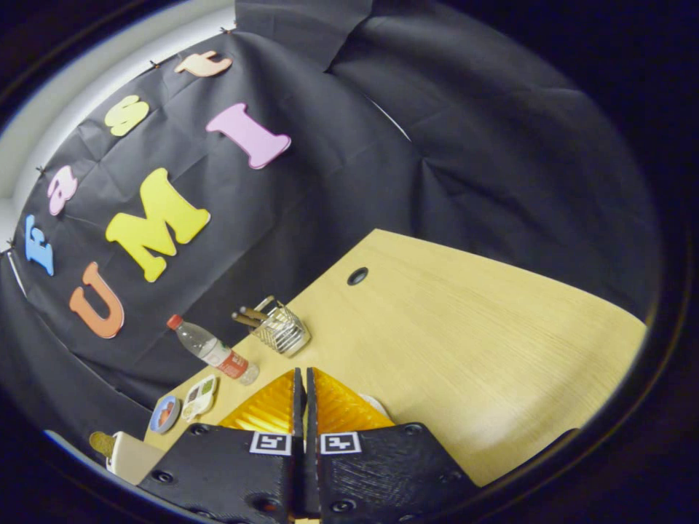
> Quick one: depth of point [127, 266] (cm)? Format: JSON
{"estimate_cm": 56.0}
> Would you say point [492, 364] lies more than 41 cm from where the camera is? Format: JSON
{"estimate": false}
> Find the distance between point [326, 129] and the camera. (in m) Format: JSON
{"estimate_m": 0.677}
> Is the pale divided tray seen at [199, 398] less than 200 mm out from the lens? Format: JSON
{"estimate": false}
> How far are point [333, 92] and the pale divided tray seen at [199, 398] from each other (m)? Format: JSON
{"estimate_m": 1.199}
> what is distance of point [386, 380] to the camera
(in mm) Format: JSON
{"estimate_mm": 263}
